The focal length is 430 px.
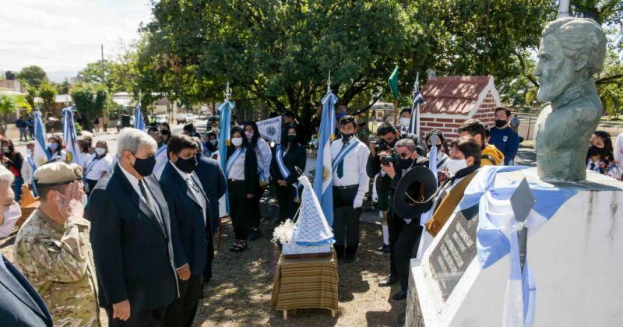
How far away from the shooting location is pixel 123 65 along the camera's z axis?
3453 centimetres

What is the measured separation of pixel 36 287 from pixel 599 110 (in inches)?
133

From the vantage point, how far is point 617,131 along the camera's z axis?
90.8 ft

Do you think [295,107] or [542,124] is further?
[295,107]

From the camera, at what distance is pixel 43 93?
109 ft

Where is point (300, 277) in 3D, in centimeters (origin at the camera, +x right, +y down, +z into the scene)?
(-11, 120, 448)

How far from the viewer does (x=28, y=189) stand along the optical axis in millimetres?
7660

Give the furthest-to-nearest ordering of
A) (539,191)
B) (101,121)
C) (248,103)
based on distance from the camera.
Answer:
(101,121) → (248,103) → (539,191)

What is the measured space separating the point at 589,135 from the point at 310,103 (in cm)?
825

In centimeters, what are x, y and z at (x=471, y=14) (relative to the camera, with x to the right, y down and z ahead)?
(348, -324, 930)

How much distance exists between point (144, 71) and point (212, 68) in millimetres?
2327

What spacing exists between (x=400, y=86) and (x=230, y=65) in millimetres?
4074

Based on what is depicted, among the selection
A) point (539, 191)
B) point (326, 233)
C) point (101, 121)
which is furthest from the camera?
point (101, 121)

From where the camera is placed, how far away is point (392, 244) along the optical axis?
17.0 feet

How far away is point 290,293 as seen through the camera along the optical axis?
4488mm

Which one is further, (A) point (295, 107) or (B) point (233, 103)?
(A) point (295, 107)

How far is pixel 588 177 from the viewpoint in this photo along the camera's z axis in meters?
2.53

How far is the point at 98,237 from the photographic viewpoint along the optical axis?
9.34 feet

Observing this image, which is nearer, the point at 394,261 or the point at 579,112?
the point at 579,112

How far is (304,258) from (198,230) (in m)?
1.26

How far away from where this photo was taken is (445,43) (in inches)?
386

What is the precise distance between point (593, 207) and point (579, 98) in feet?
2.32

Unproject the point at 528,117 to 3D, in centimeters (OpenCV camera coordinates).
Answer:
(1426, -305, 2814)
